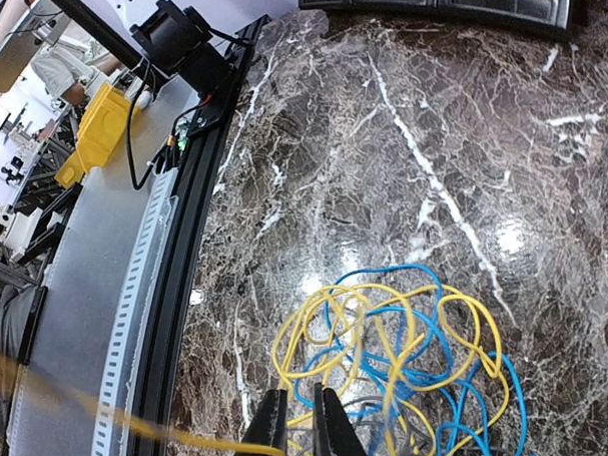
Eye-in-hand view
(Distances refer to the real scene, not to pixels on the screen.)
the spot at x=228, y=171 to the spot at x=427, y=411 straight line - 11.1 inches
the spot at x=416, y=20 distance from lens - 11.9 inches
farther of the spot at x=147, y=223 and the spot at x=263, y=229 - The spot at x=147, y=223
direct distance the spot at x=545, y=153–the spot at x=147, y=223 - 15.8 inches
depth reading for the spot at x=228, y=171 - 13.5 inches
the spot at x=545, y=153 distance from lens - 6.7 inches
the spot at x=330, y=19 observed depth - 15.8 inches
